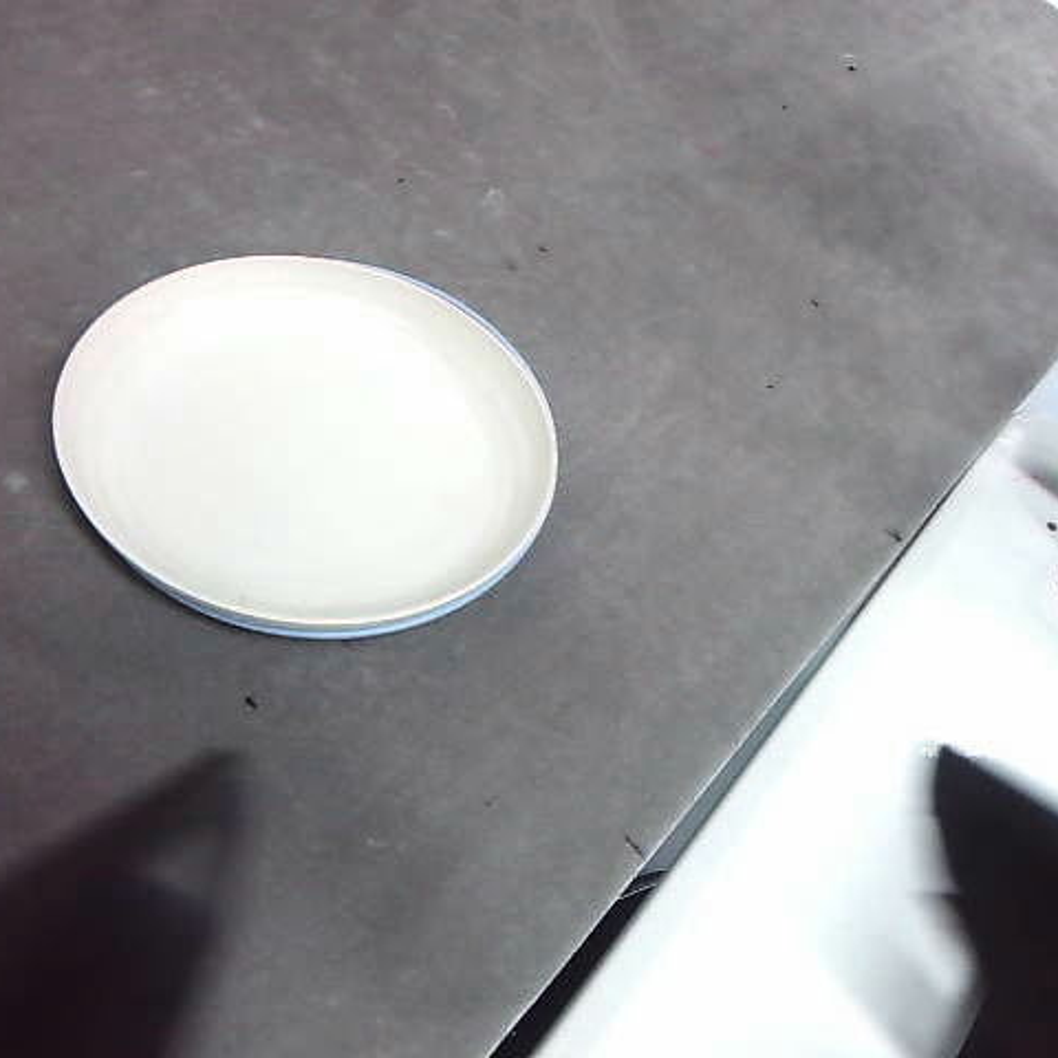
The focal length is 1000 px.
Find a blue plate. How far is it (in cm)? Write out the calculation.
Location: (316, 629)
Edges: (54, 447), (556, 447)
Span in the image = 556 - 54 = 502 px
Real span: about 21.1 cm
Depth = focal length * real span / span in the image = 1000 * 21.1 / 502 = 42.0 cm
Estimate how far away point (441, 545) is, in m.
0.436
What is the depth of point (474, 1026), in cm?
34.6
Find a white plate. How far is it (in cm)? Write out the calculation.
Location: (303, 444)
Edges: (54, 447), (556, 447)
Span in the image = 556 - 54 = 502 px
Real span: about 21.1 cm
Depth = focal length * real span / span in the image = 1000 * 21.1 / 502 = 42.0 cm
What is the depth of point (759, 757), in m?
0.427
